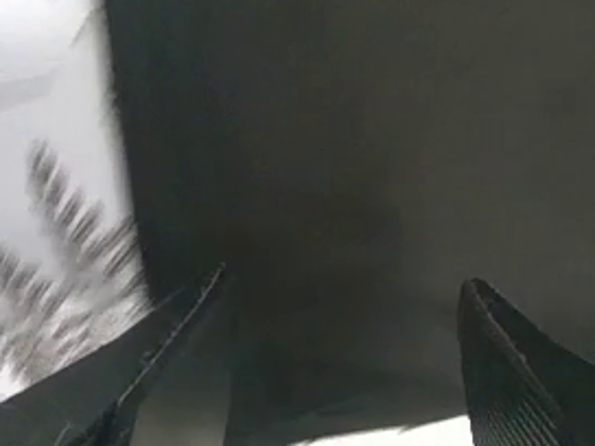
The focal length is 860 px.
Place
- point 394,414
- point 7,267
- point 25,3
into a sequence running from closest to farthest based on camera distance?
point 25,3, point 7,267, point 394,414

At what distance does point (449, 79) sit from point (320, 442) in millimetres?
87

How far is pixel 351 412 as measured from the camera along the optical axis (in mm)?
189

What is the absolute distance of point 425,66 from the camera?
15.1 cm

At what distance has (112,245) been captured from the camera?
16.0 cm

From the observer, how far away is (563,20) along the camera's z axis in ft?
0.49

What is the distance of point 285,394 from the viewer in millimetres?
184

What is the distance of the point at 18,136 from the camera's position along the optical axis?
147mm

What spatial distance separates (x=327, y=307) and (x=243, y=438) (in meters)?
0.04

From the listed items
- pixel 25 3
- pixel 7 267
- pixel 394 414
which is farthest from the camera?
pixel 394 414

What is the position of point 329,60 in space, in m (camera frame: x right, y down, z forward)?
(0.006, -0.028, 0.148)

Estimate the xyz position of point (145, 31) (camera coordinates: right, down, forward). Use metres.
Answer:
(-0.025, -0.031, 0.141)

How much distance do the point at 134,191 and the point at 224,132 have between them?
1.9 cm

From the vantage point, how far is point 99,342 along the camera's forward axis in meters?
0.17

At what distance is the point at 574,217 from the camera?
0.17m

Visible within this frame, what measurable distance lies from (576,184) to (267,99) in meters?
0.07

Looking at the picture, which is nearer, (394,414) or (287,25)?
(287,25)

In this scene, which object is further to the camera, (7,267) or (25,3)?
(7,267)

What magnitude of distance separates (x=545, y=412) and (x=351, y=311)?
9.1 cm

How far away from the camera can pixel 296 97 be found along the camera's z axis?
0.494ft

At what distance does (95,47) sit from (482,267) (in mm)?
87

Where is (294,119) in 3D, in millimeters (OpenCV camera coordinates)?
(0, -19, 153)

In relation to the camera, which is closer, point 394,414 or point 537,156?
point 537,156
